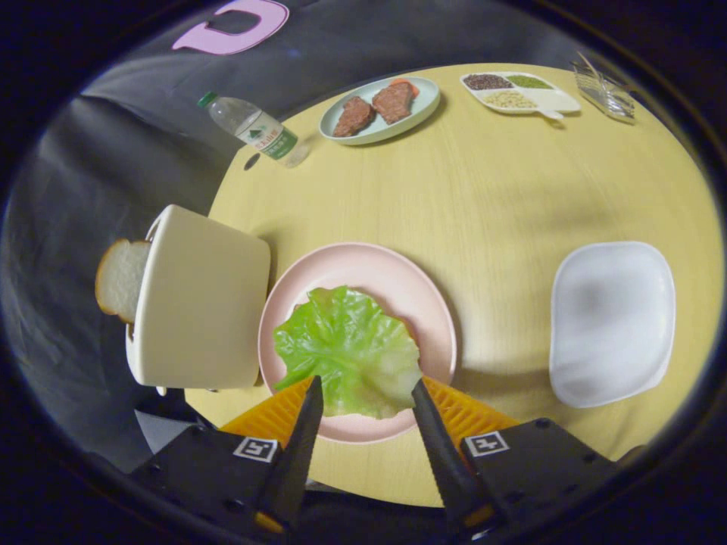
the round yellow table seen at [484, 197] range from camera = 21.6 centimeters
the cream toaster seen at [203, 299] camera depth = 22.5 centimeters
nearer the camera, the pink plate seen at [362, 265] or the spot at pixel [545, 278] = the spot at pixel [545, 278]
